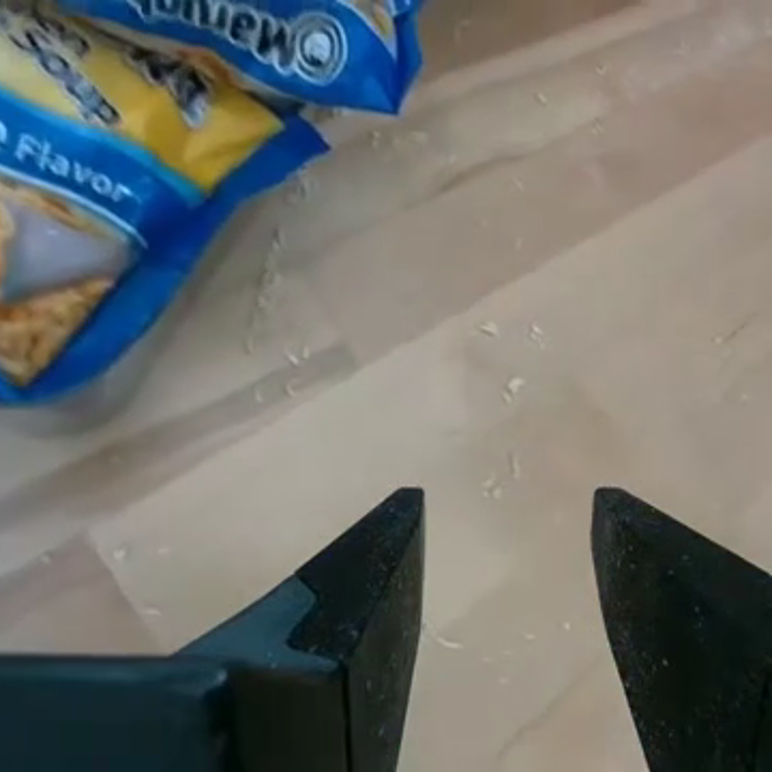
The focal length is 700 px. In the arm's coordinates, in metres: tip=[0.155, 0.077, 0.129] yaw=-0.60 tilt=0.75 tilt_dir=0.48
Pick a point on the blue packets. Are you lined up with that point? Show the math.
Blue packets: pixel (31, 149)
Spot straight below the gripper: (303, 563)
Error right in the image ≈ -0.089 m
Error up in the image ≈ 0.094 m
Image right, in the arm's axes = (cos(yaw), sin(yaw)) = (cos(-0.60), sin(-0.60)) = (0.825, -0.565)
Image up, in the arm's axes = (-sin(yaw), cos(yaw)) = (0.565, 0.825)
Move = error right * image right + error up * image up = -0.089 * (0.825, -0.565) + 0.094 * (0.565, 0.825) = (-0.020, 0.128) m
Target = tip + move = (0.155, 0.077) + (-0.020, 0.128) = (0.135, 0.205) m
Distance to move = sqrt((-0.020)^2 + 0.128^2) = 0.130 m
Lined up (within 0.02 m)? 0.130 >= 0.02, so no
